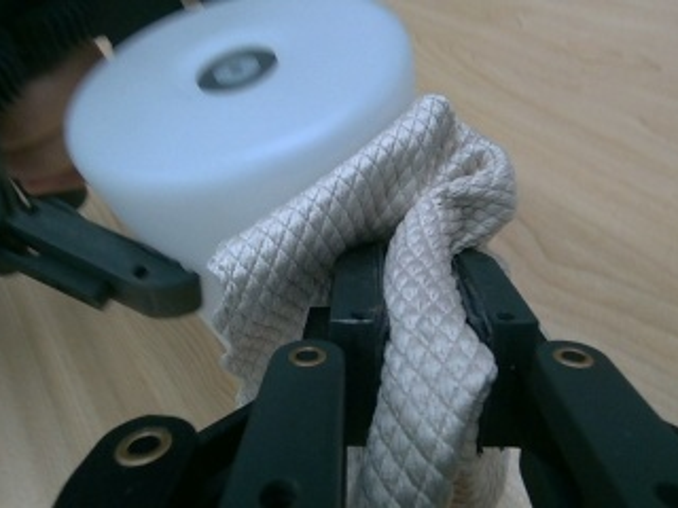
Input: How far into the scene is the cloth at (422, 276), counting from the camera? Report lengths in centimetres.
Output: Around 8.2 centimeters
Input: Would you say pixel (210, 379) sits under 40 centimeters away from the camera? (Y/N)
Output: Y
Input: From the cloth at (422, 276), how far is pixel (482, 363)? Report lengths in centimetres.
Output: Around 2.0 centimeters
